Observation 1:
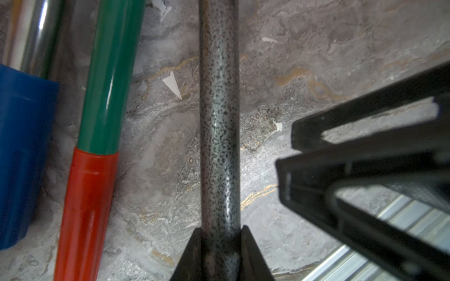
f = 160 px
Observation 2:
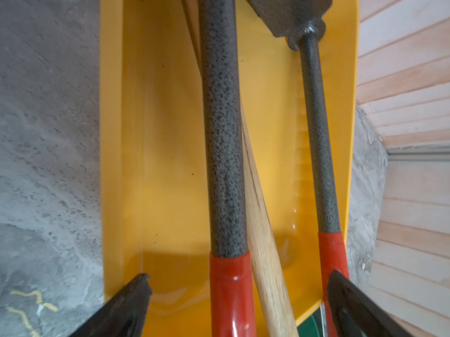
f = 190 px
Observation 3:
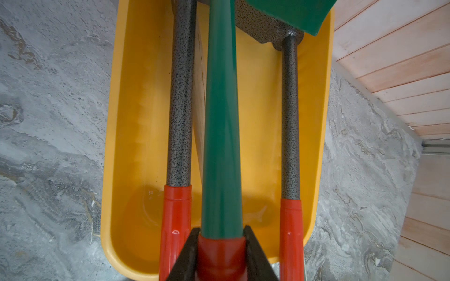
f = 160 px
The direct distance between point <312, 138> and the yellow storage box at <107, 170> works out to 9.3 inches.
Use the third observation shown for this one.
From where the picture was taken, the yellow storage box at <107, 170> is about 5.2 inches away.
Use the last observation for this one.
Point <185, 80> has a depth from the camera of 5.7 inches.
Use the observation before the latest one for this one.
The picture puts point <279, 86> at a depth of 9.5 inches.
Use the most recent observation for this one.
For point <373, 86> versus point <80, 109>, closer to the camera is point <80, 109>.
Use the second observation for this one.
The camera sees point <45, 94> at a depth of 5.0 inches.
